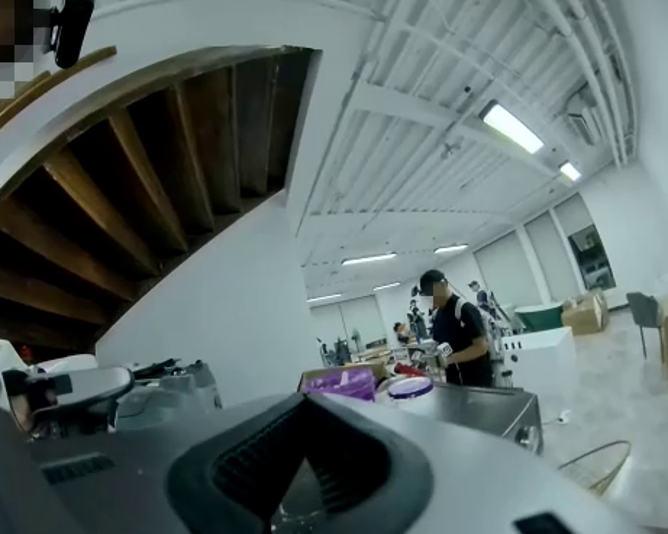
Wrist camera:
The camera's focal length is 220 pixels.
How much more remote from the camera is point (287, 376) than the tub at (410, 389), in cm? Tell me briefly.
The additional distance from the camera to point (287, 376), beyond the tub at (410, 389), is 83 cm.

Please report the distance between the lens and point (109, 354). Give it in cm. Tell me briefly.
Looking through the camera, point (109, 354) is about 100 cm away.

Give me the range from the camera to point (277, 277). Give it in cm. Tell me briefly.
The depth of point (277, 277) is 173 cm.

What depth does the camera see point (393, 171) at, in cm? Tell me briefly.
Point (393, 171) lies at roughly 238 cm from the camera.

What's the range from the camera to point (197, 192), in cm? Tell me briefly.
Seen from the camera, point (197, 192) lies at a depth of 116 cm.

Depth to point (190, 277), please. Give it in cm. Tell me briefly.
Point (190, 277) appears at a camera distance of 143 cm.

